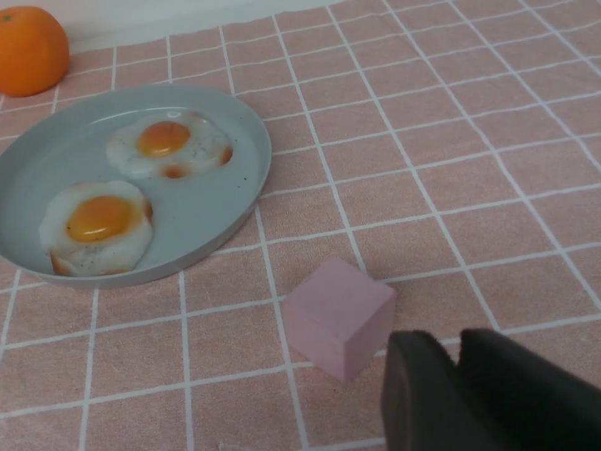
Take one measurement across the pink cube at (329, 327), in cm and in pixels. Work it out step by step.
True size: about 4.6 cm
Endpoints: (310, 361), (363, 273)
Apparent size = sqrt((363 - 310)^2 + (361 - 273)^2) = 103 px
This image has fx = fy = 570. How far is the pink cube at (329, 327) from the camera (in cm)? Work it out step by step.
Depth = focal length * true size / apparent size = 570 * 4.6 / 103 = 25.5 cm
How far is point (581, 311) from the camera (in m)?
0.253
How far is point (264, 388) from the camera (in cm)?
25.4
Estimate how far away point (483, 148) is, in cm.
34.1
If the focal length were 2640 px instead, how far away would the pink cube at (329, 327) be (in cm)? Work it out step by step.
Depth = focal length * true size / apparent size = 2640 * 4.6 / 103 = 117.9 cm
